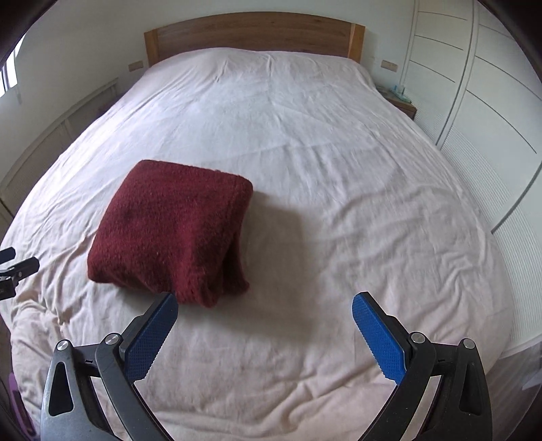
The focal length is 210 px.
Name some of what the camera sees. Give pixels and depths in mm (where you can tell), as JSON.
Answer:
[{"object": "wooden headboard", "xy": [254, 34]}, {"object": "small bedside table", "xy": [399, 103], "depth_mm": 1340}]

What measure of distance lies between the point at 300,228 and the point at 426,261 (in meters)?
0.256

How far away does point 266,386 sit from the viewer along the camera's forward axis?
0.685 ft

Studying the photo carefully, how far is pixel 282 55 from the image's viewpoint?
1112 millimetres

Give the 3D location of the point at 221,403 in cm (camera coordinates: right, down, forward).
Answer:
(-5.9, 21.3, 19.2)

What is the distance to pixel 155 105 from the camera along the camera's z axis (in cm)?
75.1

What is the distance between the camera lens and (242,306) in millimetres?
272

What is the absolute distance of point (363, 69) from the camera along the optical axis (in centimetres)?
112.1

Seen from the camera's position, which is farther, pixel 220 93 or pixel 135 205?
pixel 220 93

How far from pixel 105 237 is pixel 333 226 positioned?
1.208 ft

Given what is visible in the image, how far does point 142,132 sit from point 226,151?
0.377 metres

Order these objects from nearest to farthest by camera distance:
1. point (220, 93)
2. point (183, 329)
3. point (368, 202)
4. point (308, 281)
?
point (183, 329)
point (308, 281)
point (368, 202)
point (220, 93)

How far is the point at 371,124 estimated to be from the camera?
628 mm

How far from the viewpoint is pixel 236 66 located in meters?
1.024

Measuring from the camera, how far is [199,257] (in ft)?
0.733

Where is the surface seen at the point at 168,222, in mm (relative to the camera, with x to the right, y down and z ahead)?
(-132, -12, 255)

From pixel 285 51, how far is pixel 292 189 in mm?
1500

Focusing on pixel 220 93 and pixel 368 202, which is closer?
pixel 368 202
